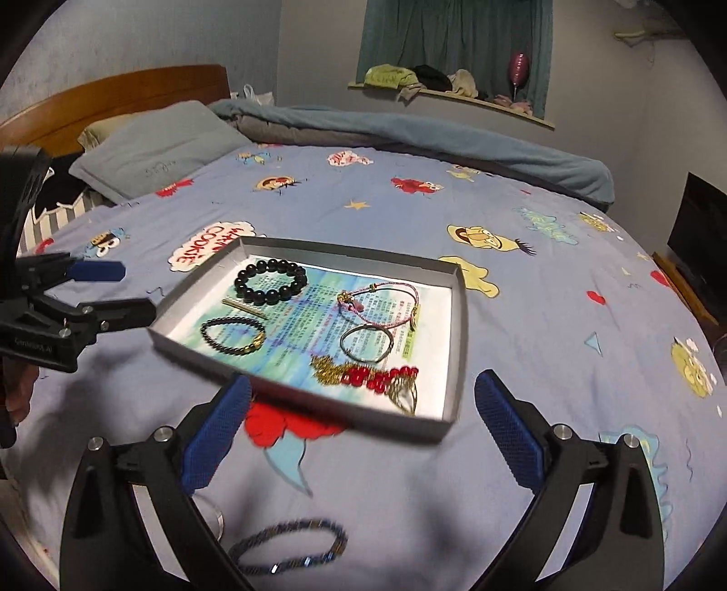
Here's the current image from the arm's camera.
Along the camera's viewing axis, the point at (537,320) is 11.1 in out.
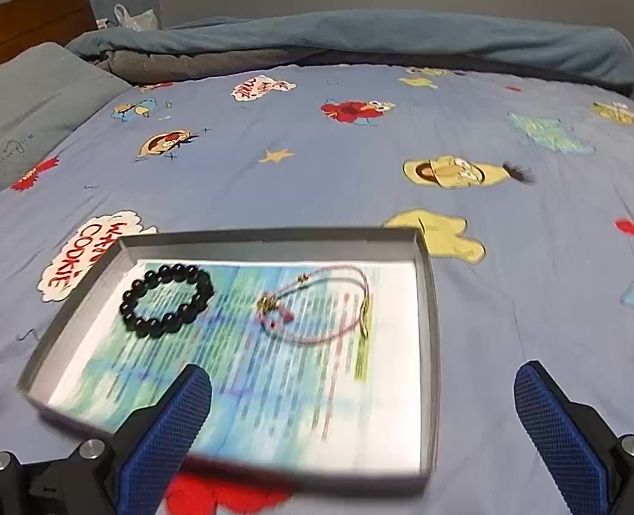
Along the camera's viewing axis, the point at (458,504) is 6.2 in out.
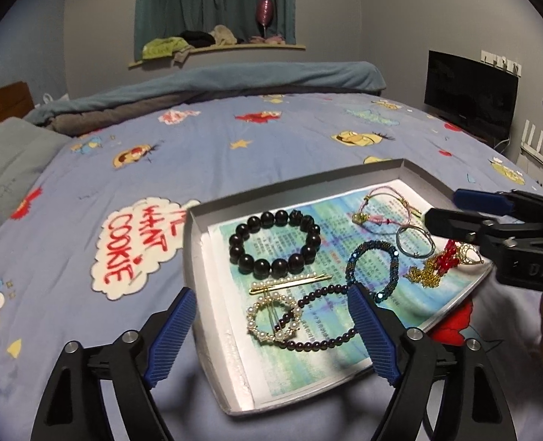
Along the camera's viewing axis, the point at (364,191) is 10.9 in out.
